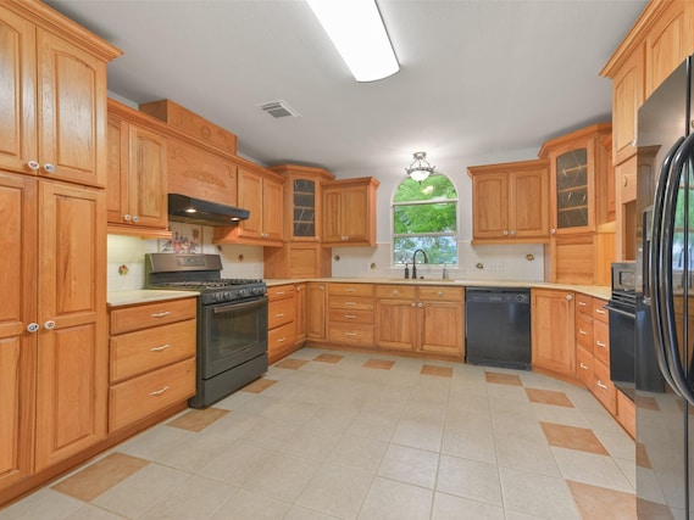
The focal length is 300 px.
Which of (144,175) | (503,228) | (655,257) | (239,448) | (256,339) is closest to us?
(655,257)

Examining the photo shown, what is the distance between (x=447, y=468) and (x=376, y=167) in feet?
12.0

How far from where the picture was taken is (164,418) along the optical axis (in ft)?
7.08

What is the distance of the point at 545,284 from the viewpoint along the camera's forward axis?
306 cm

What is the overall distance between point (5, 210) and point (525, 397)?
3379 mm

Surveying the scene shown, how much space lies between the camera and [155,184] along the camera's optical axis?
2459mm

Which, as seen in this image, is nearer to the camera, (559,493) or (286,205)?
(559,493)

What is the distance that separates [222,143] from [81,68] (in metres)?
1.48

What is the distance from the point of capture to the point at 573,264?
2.99 metres

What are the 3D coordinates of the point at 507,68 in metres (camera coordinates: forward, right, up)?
(2.07, 1.14, 1.35)

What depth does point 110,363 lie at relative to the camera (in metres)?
1.80

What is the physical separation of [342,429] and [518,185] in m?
3.10

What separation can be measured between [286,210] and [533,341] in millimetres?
3247

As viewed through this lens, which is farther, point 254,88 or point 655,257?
point 254,88

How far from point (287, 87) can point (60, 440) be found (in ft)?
8.47

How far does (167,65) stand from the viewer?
2146 mm

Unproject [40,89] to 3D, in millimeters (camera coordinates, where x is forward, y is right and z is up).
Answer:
(1527, -1465, 822)

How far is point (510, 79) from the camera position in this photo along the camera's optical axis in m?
2.19

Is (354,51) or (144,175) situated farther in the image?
(144,175)

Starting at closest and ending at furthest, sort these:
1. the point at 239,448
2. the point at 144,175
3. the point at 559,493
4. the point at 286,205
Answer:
the point at 559,493, the point at 239,448, the point at 144,175, the point at 286,205

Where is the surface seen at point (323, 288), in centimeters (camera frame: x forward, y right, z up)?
(382, -28, -35)

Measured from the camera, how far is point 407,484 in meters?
1.48

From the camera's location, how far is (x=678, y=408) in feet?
2.71
